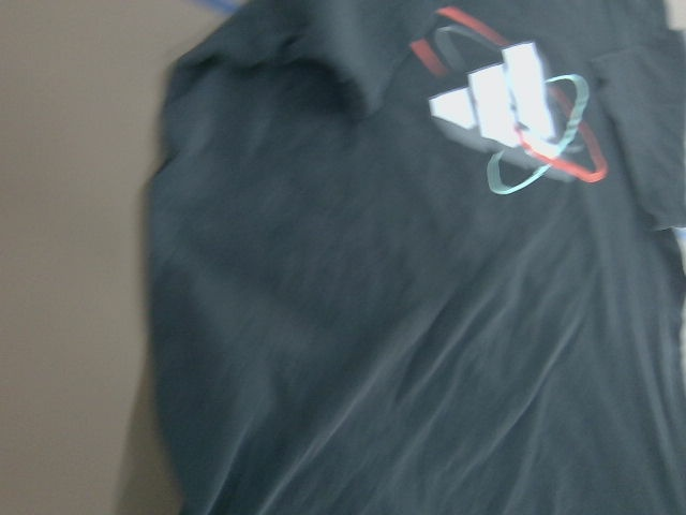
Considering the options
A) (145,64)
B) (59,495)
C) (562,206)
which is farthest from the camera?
(562,206)

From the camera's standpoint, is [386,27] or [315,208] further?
[386,27]

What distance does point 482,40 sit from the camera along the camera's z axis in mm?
399

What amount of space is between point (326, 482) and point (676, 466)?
0.435 meters

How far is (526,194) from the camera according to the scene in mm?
418

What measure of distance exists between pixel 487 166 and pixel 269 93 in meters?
0.186

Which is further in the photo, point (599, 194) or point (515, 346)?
point (599, 194)

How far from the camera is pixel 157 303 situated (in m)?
0.262

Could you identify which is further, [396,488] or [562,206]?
[562,206]

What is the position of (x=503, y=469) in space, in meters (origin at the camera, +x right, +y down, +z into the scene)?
(0.121, 0.158, 0.378)

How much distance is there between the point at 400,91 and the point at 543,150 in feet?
0.519

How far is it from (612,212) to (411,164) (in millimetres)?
246

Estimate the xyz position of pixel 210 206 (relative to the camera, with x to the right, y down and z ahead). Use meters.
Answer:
(-0.074, -0.030, 0.279)

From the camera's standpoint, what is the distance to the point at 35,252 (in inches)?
9.25

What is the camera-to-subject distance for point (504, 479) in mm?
379

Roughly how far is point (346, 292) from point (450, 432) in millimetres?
131

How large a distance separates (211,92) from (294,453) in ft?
0.699

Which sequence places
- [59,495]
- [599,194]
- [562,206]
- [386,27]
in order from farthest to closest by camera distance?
[599,194] > [562,206] > [386,27] > [59,495]

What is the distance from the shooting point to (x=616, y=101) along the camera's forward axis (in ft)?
1.614

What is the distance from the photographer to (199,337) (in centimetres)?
27.1

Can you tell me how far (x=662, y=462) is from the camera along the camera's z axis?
0.507 m

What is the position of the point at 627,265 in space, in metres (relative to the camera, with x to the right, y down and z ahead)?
(0.277, 0.005, 0.485)

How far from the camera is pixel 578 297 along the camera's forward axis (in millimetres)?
441
